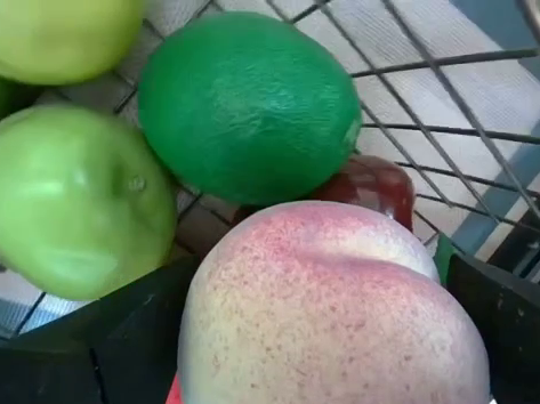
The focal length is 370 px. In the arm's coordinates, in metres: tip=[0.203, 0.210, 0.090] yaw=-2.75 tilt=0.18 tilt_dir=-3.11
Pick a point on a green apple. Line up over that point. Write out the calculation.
Green apple: pixel (69, 200)
Going straight down, the gripper lands at: (276, 164)
Gap right in the picture ≈ -0.082 m
Gap up in the picture ≈ 0.011 m (as if seen from straight overhead; perspective puts the point's pixel below the landing spot)
Picture right, in the arm's axes = (cos(yaw), sin(yaw)) = (cos(-2.75), sin(-2.75)) = (-0.924, -0.382)
Picture up, in the arm's axes = (-sin(yaw), cos(yaw)) = (0.382, -0.924)
Move = gap right × picture right + gap up × picture up = -0.082 × (-0.924, -0.382) + 0.011 × (0.382, -0.924) = (0.080, 0.021) m
New position = tip + move = (0.203, 0.210) + (0.080, 0.021) = (0.283, 0.231) m
Distance to move = √(0.080² + 0.021²) = 0.083 m
Lined up before moving (within 0.02 m)? 0.083 ≥ 0.02, so no
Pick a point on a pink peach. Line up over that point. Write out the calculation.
Pink peach: pixel (331, 314)
Going straight down, the gripper lands at: (276, 164)
Gap right in the picture ≈ -0.009 m (as if seen from straight overhead; perspective puts the point's pixel right of the landing spot)
Gap up in the picture ≈ 0.016 m (as if seen from straight overhead; perspective puts the point's pixel below the landing spot)
Picture right, in the arm's axes = (cos(yaw), sin(yaw)) = (cos(-2.75), sin(-2.75)) = (-0.924, -0.382)
Picture up, in the arm's axes = (-sin(yaw), cos(yaw)) = (0.382, -0.924)
Move = gap right × picture right + gap up × picture up = -0.009 × (-0.924, -0.382) + 0.016 × (0.382, -0.924) = (0.014, -0.011) m
New position = tip + move = (0.203, 0.210) + (0.014, -0.011) = (0.217, 0.199) m
Distance to move = √(0.014² + (-0.011)²) = 0.018 m
Lined up before moving (within 0.02 m)? 0.018 < 0.02, so yes
